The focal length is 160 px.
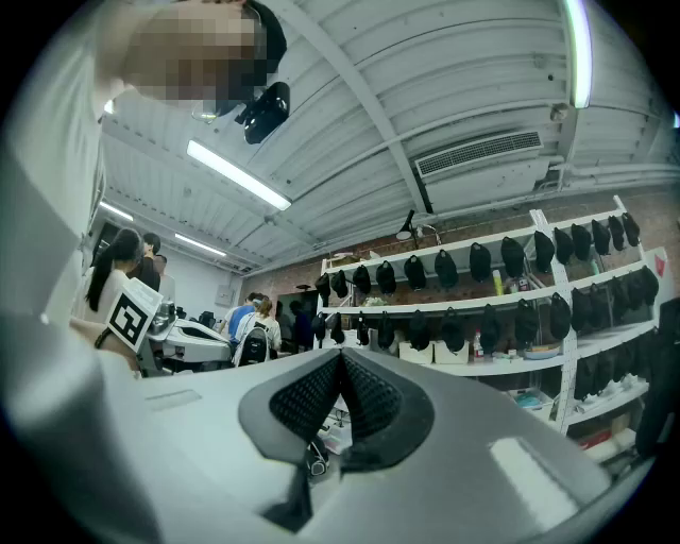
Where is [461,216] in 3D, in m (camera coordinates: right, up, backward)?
(1.280, 0.586, -1.456)

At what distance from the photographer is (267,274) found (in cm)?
409.2

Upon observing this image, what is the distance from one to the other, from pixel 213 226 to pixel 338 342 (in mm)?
3393

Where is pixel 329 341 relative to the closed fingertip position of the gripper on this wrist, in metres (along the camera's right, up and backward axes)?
(-0.114, -0.608, -1.310)

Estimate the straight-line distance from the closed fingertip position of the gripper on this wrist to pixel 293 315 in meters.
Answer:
2.24

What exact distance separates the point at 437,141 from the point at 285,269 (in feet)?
11.35

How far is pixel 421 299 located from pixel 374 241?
997mm

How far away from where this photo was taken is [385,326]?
1.05 metres

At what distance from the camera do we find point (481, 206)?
49.25 inches

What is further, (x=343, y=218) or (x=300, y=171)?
(x=343, y=218)

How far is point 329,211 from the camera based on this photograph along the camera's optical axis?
223.9cm

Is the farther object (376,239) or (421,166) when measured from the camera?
(376,239)

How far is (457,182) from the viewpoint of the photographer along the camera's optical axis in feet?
3.77

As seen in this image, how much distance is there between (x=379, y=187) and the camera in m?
1.72

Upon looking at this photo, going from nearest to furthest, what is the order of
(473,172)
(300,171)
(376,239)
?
1. (473,172)
2. (300,171)
3. (376,239)

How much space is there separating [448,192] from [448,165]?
30.8 centimetres

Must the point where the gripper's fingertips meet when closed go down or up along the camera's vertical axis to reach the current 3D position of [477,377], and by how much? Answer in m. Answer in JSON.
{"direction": "down", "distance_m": 0.701}

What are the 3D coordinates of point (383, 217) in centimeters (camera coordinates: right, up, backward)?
(57.8, 77.0, -222.3)

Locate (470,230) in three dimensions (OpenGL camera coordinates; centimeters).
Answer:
(131.8, 42.0, -138.7)

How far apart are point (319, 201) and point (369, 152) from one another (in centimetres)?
101.4

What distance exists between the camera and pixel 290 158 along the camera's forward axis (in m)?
1.43

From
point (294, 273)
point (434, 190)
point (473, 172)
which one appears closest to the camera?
point (473, 172)

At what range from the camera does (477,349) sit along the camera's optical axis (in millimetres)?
793

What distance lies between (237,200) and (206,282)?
13.010ft

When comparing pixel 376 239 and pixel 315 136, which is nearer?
pixel 315 136

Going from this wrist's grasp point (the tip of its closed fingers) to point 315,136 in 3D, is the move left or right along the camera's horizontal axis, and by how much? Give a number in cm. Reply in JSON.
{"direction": "left", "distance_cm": 24.5}

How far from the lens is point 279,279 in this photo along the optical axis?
3.54 metres
